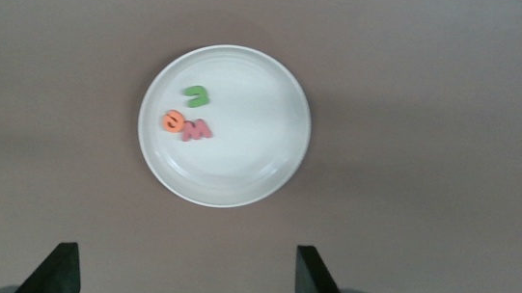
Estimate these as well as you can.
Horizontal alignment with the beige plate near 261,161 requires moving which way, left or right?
right
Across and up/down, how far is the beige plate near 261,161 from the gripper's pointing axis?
right by 7.1 cm; down by 2.9 cm
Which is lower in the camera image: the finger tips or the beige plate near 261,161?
the finger tips
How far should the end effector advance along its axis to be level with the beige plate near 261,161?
roughly 30.0 cm
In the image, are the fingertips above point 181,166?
no
